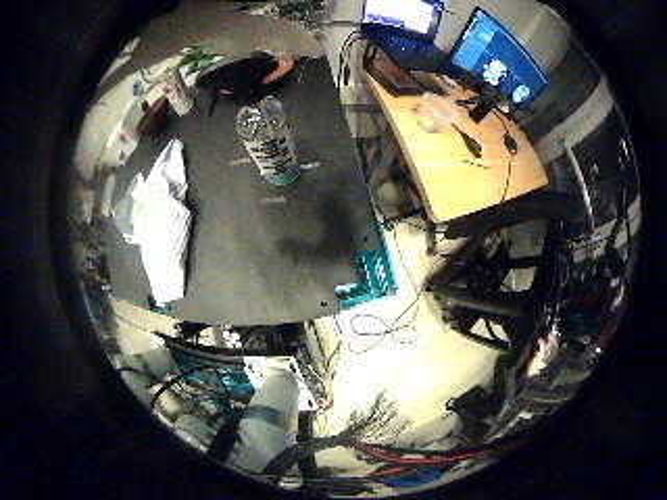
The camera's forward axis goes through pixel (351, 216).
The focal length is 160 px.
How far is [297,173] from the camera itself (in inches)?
11.02

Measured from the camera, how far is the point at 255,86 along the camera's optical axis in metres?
0.111

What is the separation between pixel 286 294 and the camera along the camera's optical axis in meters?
0.228

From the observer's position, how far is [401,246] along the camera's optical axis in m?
1.137

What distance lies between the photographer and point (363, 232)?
0.279 m

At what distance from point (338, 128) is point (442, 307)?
1.197m

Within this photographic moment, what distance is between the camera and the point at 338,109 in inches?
14.27

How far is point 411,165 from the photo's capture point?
371 mm

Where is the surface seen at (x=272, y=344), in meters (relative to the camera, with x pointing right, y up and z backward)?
(-0.364, -0.589, -0.503)

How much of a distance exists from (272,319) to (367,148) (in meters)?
1.280

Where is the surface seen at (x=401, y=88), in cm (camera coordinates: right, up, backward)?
(16.7, 43.9, -45.2)

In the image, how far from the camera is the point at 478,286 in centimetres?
86.8

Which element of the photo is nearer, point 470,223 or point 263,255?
point 263,255

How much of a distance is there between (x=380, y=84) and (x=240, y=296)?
2.312 ft

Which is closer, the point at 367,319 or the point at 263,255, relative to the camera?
the point at 263,255

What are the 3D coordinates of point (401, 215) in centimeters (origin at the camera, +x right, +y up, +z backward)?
(33.0, -2.6, -107.3)

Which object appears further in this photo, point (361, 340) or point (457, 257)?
point (457, 257)

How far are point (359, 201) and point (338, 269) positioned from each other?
13.0 cm

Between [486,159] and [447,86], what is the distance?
1.509 ft

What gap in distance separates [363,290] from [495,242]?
4.437 feet

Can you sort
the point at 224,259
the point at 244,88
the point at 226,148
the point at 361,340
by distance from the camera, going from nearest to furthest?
the point at 244,88, the point at 224,259, the point at 226,148, the point at 361,340

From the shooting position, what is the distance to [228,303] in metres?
0.203

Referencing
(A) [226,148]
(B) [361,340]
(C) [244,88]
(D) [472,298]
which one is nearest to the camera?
(C) [244,88]
